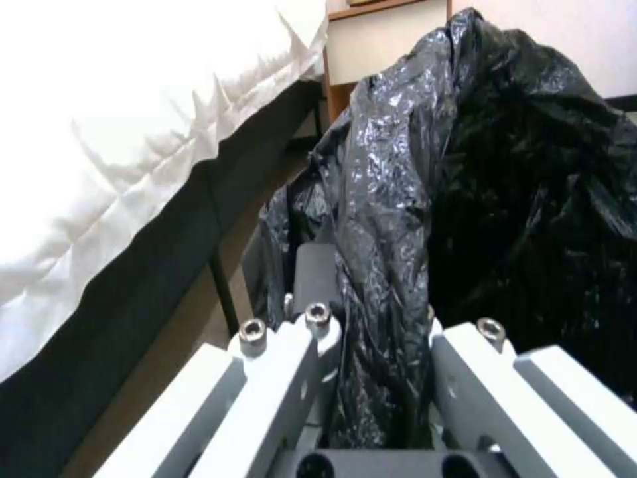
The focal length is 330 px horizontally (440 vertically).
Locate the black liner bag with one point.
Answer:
(464, 166)

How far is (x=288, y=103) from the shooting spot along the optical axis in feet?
3.345

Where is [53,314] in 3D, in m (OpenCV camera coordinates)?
(-0.222, 0.049, 0.269)

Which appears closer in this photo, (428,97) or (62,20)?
(428,97)

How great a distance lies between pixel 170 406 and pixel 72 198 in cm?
27.4

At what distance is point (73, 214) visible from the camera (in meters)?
0.275

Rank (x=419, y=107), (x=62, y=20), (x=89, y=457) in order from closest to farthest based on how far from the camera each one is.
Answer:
(x=419, y=107) → (x=62, y=20) → (x=89, y=457)

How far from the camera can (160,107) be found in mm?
383

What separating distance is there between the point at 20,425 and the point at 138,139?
0.228 meters

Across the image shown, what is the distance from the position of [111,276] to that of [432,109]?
398 mm

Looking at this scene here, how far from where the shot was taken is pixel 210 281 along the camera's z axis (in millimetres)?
894

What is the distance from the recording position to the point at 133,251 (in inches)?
16.34

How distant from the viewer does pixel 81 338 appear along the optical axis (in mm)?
344

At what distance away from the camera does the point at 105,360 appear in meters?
0.375

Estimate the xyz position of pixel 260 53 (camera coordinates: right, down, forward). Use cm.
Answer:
(-11.9, -28.5, 66.9)

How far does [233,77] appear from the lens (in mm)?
555

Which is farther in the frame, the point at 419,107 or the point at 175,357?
the point at 175,357

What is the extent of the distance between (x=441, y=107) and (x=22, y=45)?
0.999 ft
